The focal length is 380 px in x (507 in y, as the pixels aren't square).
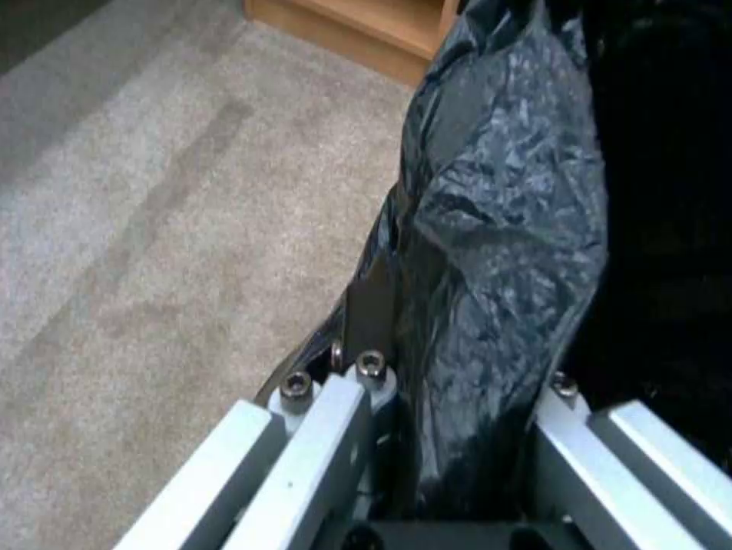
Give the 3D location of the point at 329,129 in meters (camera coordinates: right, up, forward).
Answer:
(-0.062, 0.183, 0.632)

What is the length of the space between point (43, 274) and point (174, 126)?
0.785 ft

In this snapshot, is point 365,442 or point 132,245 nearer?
point 365,442

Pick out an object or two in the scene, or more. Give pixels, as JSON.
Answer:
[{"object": "crinkly black bag", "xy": [497, 230]}]

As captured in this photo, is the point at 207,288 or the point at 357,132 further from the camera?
the point at 357,132

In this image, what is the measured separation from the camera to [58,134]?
53.6 centimetres

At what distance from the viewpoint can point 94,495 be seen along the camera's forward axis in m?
0.340

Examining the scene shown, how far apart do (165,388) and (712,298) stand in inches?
17.40

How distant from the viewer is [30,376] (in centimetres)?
37.8

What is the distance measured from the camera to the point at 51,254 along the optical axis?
0.446 meters

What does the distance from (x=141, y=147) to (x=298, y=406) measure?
57.7 centimetres

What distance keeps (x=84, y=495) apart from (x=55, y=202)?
29.9 centimetres

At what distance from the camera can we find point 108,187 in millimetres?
505

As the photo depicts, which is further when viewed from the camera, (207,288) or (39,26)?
(39,26)

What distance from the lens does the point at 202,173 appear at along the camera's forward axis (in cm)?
54.2

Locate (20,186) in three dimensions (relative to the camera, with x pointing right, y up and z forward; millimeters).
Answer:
(-449, 86, 484)

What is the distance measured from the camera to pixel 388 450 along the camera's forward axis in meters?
0.096

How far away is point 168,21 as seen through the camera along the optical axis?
2.320ft
